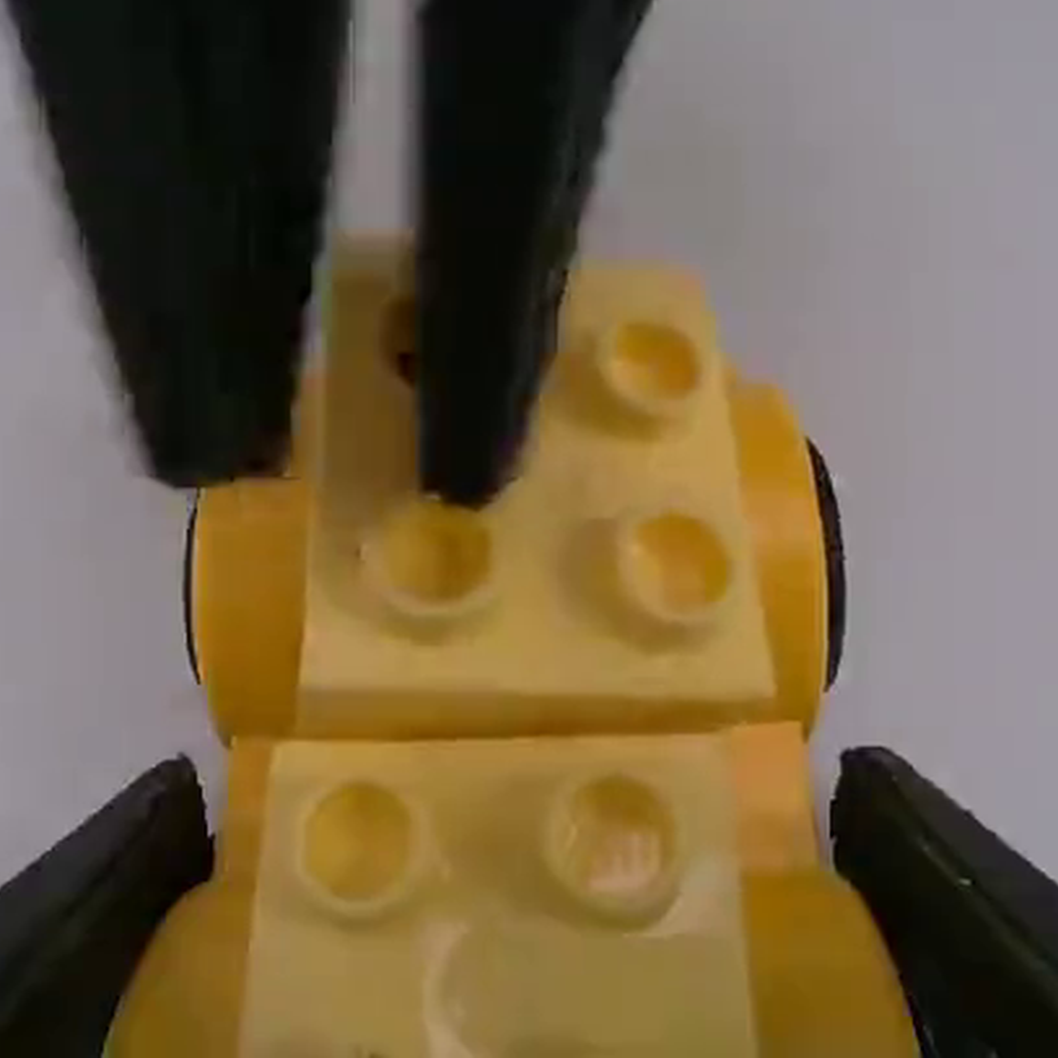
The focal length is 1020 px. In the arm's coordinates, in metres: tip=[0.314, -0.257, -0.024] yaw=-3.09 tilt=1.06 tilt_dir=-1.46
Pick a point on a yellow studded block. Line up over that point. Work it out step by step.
Yellow studded block: at (525, 895)
Going straight down, the gripper lands at: (525, 812)
Gap right in the image ≈ 0.002 m
Gap up in the image ≈ -0.013 m
Image right, in the arm's axes = (cos(yaw), sin(yaw)) = (cos(-3.09), sin(-3.09)) = (-0.999, -0.052)
Image up, in the arm's axes = (-sin(yaw), cos(yaw)) = (0.052, -0.999)
Move = gap right · image right + gap up · image up = 0.002 · (-0.999, -0.052) + (-0.013) · (0.052, -0.999) = (-0.003, 0.013) m
Goal = tip + move = (0.314, -0.257) + (-0.003, 0.013) = (0.311, -0.244) m
Distance to move = √((-0.003)² + 0.013²) = 0.013 m
Already lined up (within 0.02 m)? 0.013 < 0.02, so yes
